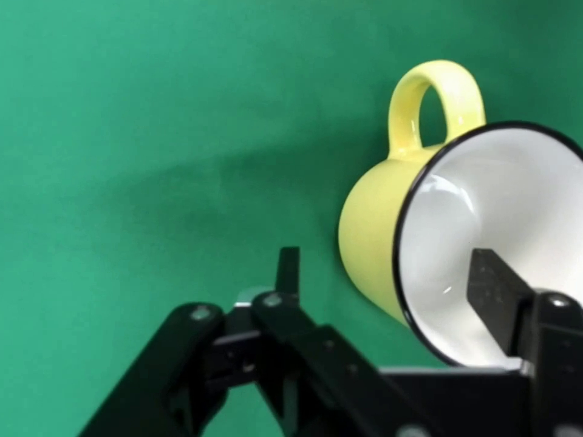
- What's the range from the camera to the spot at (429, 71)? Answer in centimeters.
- It's 18.5cm away.
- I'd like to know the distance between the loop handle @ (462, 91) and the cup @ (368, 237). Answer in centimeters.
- 6.9cm or so.
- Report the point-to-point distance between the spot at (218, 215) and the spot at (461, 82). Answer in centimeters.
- Around 12.4cm, point to point.
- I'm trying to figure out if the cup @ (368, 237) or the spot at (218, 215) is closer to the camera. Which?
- The cup @ (368, 237) is closer.
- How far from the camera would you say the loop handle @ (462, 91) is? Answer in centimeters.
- 17.5cm, roughly.
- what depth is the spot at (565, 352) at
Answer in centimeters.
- Somewhere near 9.1cm.
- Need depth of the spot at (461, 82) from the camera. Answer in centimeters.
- 17.6cm or so.
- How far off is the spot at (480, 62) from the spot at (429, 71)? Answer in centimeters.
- About 7.8cm, straight-line.
